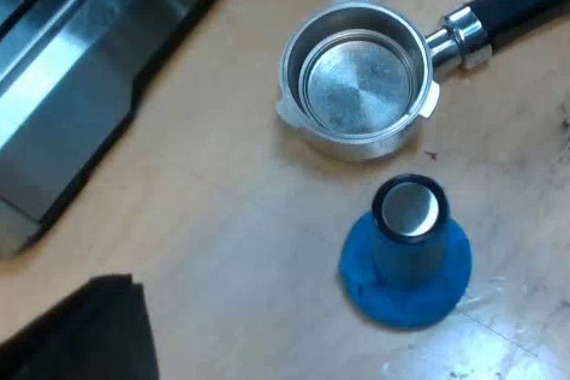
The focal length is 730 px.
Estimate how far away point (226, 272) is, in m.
0.289
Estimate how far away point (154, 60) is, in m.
0.313
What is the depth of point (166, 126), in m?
0.314
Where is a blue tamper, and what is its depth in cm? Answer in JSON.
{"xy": [407, 256], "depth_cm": 22.9}
